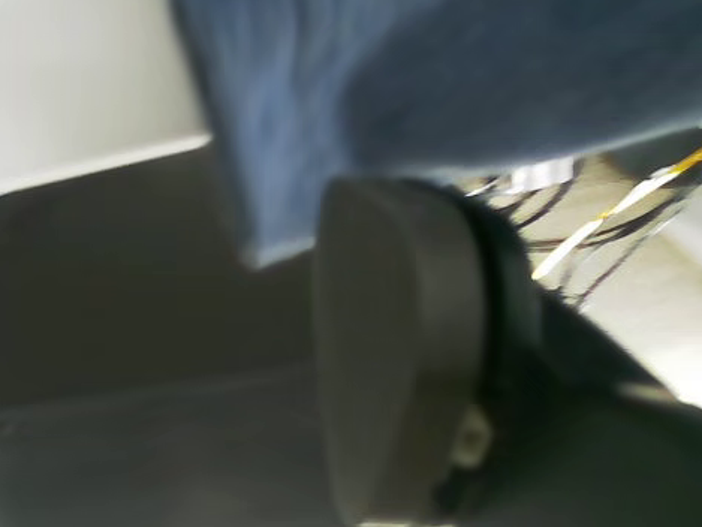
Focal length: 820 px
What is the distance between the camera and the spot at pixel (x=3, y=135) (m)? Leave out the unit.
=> 0.131
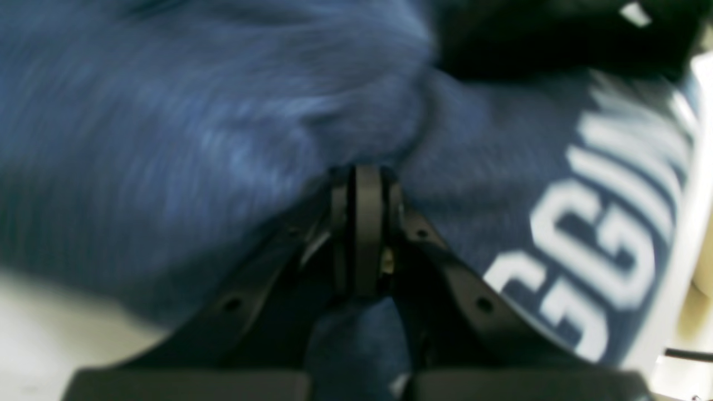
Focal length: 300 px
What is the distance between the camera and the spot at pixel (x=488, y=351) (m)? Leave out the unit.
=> 0.051
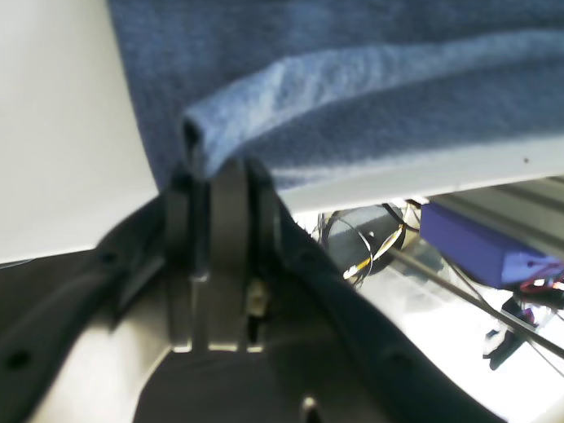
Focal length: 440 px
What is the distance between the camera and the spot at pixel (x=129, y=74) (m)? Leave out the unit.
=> 0.146
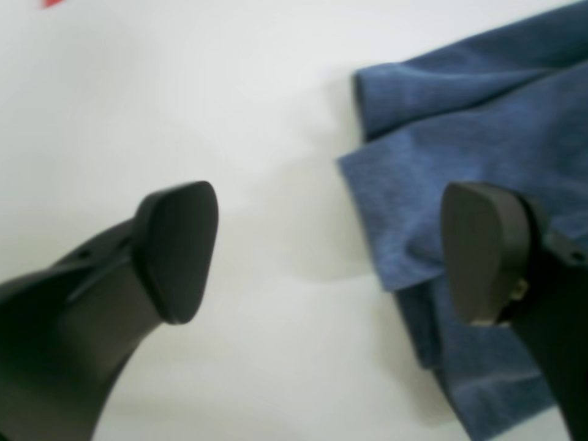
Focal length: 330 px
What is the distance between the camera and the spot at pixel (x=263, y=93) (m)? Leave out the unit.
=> 0.189
